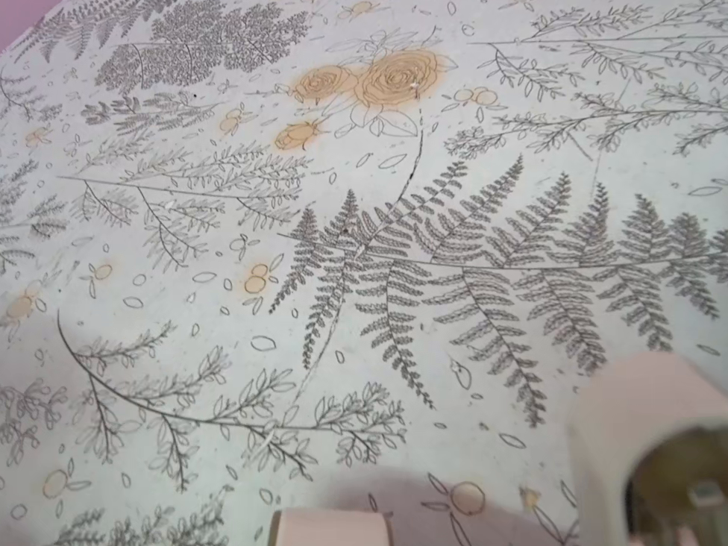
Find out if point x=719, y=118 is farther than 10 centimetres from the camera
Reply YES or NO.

YES

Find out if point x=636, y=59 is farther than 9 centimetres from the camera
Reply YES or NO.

YES

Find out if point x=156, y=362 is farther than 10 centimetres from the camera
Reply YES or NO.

YES

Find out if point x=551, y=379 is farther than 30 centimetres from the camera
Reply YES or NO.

NO

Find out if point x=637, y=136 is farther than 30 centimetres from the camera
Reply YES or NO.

NO

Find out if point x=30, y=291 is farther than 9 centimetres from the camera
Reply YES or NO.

YES

